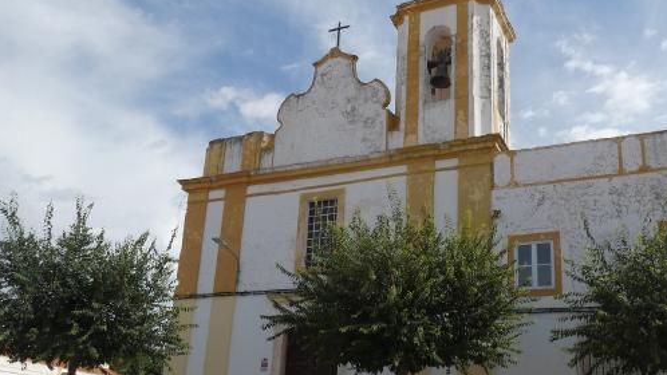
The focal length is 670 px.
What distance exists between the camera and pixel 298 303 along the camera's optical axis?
1119cm

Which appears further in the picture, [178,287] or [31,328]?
[178,287]

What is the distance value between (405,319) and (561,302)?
3.99 m

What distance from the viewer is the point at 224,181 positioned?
1646 cm

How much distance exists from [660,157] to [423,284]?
5795 mm

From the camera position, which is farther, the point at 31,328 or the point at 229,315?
the point at 229,315

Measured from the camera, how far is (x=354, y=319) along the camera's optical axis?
9746mm

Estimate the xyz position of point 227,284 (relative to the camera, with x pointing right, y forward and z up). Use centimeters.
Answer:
(-240, 1530, -221)

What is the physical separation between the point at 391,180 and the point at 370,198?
625 millimetres

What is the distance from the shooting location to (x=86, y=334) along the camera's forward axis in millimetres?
10803

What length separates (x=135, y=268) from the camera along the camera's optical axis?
11.6 m

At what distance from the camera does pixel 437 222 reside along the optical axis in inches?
537

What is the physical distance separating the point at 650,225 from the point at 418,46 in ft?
22.3

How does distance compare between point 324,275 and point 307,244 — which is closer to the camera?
point 324,275

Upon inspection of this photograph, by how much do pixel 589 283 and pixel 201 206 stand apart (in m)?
9.92

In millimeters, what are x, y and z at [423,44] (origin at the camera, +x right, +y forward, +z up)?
(2127, 15828, 3329)

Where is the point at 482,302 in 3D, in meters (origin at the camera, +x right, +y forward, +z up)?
(2.26, 9.96, -1.73)

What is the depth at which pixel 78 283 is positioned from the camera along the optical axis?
11230 mm

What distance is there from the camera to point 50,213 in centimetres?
1179

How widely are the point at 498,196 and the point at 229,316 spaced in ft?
21.1

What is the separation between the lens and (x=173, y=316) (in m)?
11.9
